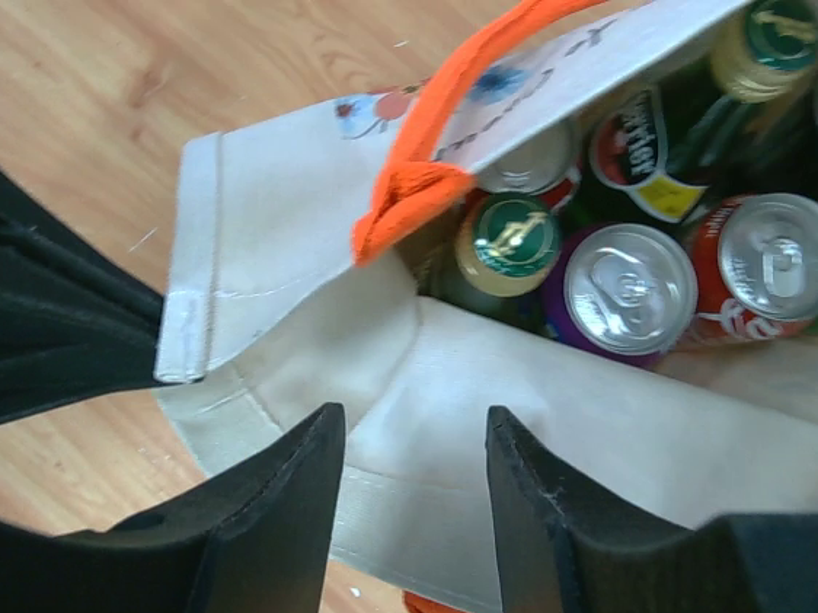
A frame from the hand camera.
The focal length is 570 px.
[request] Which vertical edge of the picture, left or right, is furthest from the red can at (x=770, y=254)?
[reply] left
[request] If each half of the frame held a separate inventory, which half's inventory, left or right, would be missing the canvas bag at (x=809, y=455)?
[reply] left
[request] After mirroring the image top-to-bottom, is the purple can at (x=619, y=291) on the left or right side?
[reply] right
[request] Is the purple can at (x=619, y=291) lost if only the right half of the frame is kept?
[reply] no
